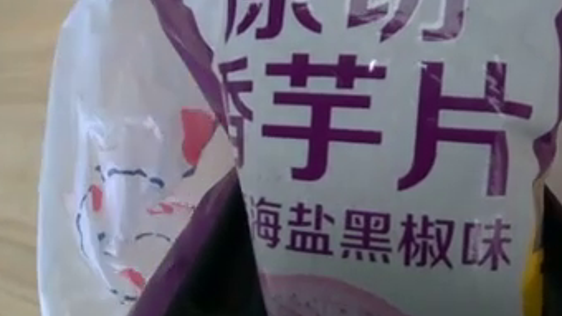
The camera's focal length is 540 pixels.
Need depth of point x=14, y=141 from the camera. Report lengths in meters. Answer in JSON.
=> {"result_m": 0.447}
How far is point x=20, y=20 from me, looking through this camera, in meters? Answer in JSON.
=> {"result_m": 0.517}
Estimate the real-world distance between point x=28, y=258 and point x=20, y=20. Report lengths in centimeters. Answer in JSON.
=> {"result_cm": 24.1}
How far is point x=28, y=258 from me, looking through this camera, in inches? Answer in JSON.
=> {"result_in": 15.1}
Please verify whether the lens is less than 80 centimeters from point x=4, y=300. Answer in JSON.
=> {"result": true}
